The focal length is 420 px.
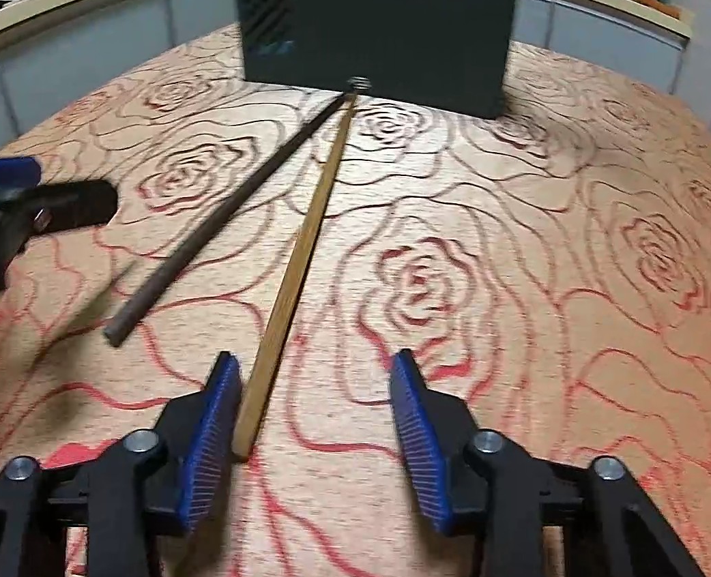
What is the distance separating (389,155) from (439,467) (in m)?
0.185

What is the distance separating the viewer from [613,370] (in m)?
0.135

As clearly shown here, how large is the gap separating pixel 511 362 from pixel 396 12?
0.231 m

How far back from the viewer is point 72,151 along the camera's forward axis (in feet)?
0.747

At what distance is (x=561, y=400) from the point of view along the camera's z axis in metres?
0.127

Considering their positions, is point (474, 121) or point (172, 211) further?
point (474, 121)

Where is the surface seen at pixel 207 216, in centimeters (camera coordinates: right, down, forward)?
(-6.6, -3.2, 17.7)

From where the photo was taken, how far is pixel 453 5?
0.220 m

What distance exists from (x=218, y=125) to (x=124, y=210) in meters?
0.097

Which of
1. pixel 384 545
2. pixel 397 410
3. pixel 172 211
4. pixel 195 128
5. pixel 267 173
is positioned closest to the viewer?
pixel 384 545

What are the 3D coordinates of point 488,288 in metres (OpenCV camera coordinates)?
(0.053, 0.000, 0.161)

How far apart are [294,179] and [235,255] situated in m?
0.060

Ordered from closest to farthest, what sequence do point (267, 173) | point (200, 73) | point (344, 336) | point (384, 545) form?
point (384, 545)
point (344, 336)
point (267, 173)
point (200, 73)

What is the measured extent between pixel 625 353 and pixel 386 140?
175mm

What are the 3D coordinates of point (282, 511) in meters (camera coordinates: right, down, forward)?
(-0.018, 0.061, 0.101)

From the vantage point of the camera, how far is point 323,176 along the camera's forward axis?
8.12 inches

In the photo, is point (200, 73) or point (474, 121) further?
point (200, 73)

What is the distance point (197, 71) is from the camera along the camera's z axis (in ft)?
1.085

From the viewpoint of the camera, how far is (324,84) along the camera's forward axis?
0.293 metres

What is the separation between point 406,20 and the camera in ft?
0.781

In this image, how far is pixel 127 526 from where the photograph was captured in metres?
0.054

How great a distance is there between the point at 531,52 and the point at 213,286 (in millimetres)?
488

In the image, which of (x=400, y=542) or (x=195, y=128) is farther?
(x=195, y=128)
